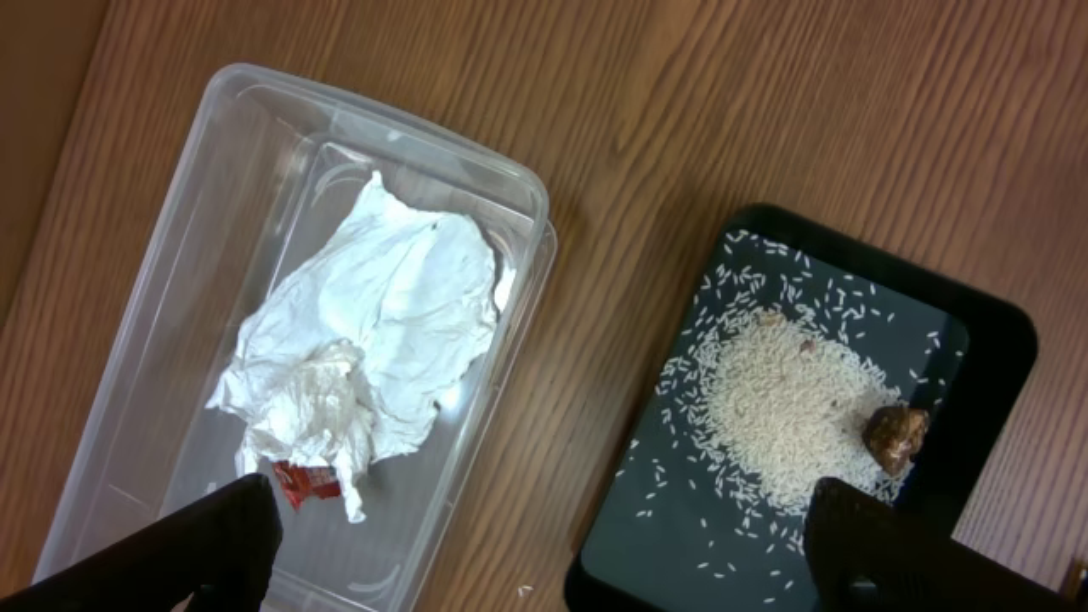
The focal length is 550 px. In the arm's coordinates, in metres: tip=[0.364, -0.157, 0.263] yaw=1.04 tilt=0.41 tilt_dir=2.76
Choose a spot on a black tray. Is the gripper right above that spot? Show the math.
Black tray: at (995, 342)
Where the gripper would land: (569, 347)
Offset right in the picture ≈ 0.255 m
Offset up in the picture ≈ 0.007 m
Picture right, in the arm's axes = (cos(yaw), sin(yaw)) = (cos(1.04), sin(1.04)) = (0.506, 0.862)
Picture up, in the arm's axes = (-sin(yaw), cos(yaw)) = (-0.862, 0.506)
Move = offset right × picture right + offset up × picture up = 0.255 × (0.506, 0.862) + 0.007 × (-0.862, 0.506) = (0.123, 0.223) m
New position = tip + move = (0.364, -0.157) + (0.123, 0.223) = (0.487, 0.066) m
Distance to move = √(0.123² + 0.223²) = 0.255 m
Lined up (within 0.02 m)? 0.255 ≥ 0.02, so no
